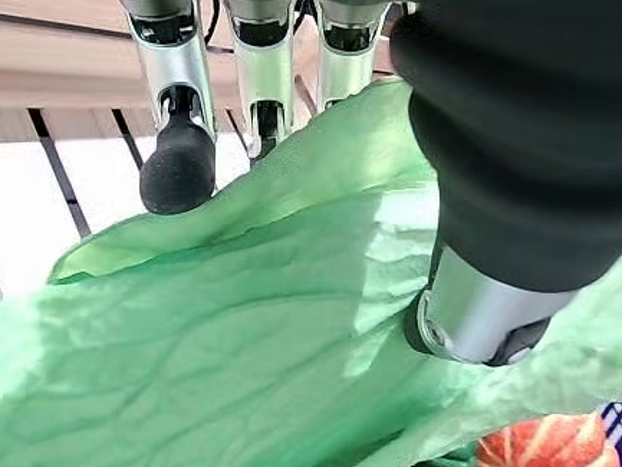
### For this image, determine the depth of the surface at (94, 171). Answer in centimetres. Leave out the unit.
40

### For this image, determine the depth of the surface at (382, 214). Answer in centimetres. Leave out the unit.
13

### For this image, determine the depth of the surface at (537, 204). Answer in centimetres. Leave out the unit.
6

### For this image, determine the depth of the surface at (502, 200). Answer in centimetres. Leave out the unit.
6

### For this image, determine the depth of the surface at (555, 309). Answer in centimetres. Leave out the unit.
8

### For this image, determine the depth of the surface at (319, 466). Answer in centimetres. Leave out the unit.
12

